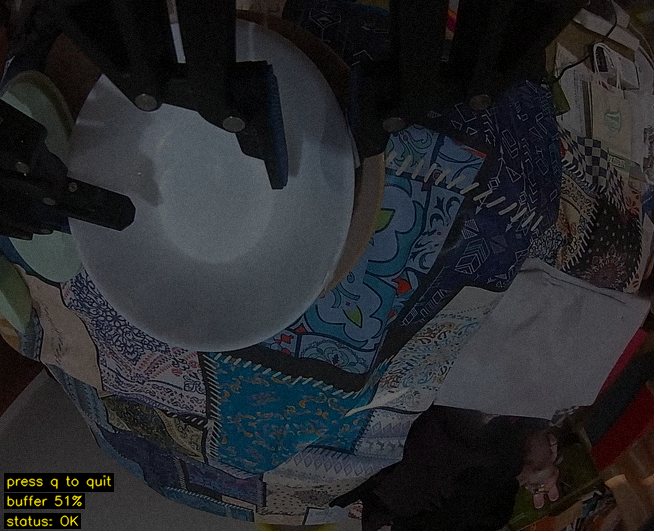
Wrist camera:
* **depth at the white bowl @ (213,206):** 13.7 cm
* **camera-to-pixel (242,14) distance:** 8.4 cm
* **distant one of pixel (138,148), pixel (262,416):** pixel (262,416)
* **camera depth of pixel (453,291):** 20.7 cm
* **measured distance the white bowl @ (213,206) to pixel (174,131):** 4.8 cm
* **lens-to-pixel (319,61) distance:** 9.2 cm
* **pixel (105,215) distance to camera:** 10.6 cm
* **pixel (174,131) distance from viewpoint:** 12.6 cm
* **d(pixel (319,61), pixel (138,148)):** 10.6 cm
